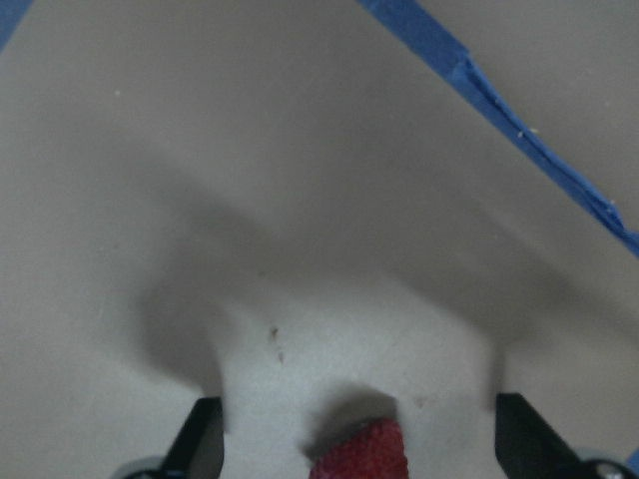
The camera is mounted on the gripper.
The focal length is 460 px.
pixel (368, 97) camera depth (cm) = 12.8
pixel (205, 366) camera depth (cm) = 14.3
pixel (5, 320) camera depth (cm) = 13.6
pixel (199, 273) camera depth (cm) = 13.6
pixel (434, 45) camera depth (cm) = 12.6
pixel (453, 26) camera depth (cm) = 12.5
